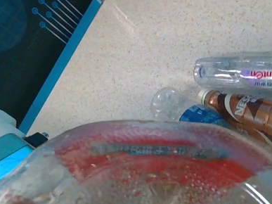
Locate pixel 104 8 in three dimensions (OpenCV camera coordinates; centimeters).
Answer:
(-9.3, -28.4, 82.6)

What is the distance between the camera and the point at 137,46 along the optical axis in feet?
2.146

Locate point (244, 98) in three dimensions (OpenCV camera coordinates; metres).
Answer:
(0.151, -0.006, 0.376)

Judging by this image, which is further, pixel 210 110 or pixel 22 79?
pixel 22 79

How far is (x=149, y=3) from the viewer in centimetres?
70.7

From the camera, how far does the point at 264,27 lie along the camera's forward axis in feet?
1.563

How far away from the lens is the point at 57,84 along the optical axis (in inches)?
30.48

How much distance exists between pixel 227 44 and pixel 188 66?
84 millimetres

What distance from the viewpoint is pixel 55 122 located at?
2.286 ft

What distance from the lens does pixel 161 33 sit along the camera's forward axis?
2.053 ft

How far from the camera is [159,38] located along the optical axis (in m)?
0.618

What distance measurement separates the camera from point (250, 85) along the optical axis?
39.7 centimetres

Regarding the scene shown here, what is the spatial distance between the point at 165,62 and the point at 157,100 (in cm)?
13.6

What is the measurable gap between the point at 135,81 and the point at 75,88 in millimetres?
194

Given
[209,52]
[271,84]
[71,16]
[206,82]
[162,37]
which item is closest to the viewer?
[271,84]

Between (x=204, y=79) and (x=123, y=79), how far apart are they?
0.744 ft

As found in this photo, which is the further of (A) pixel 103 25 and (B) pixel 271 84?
(A) pixel 103 25
